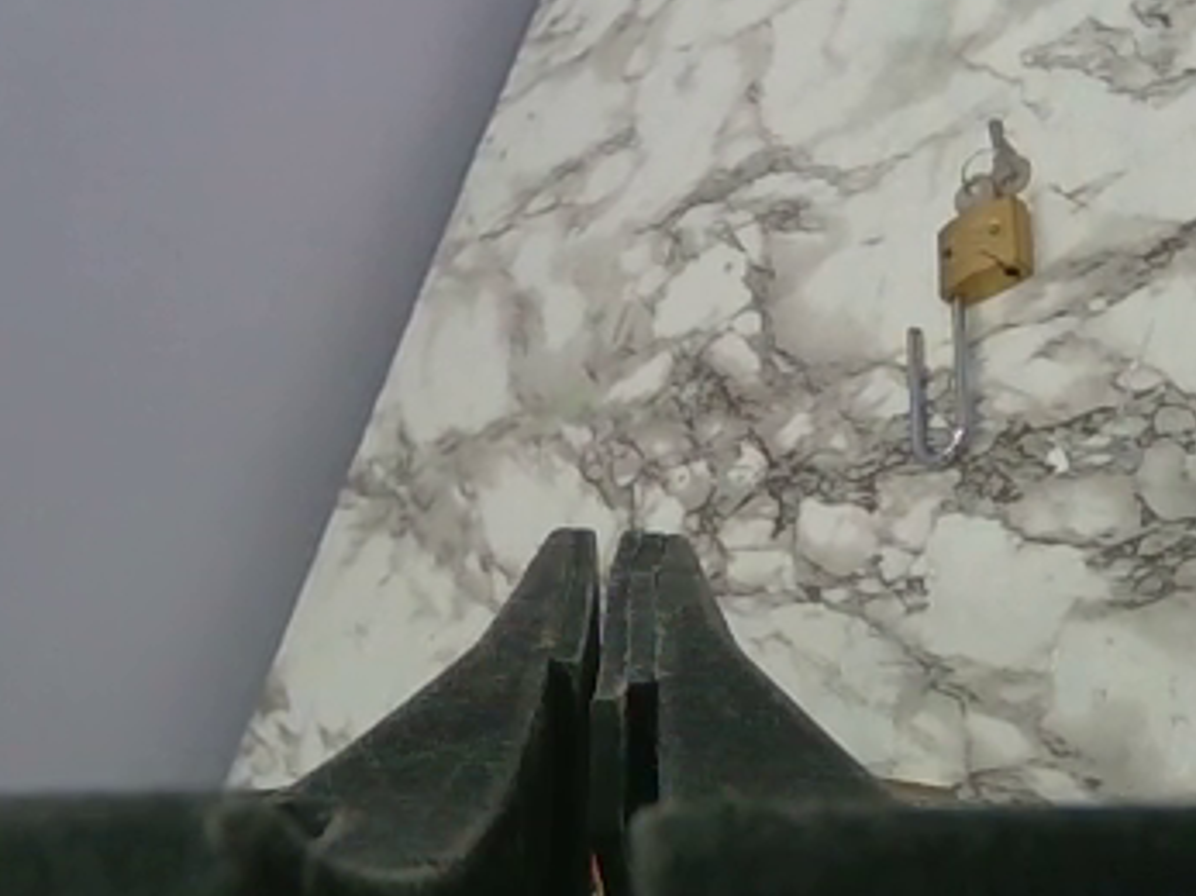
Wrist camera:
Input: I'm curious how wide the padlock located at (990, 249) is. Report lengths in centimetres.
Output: About 3 cm across.
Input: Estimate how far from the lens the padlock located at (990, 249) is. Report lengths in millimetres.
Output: 414 mm or so.
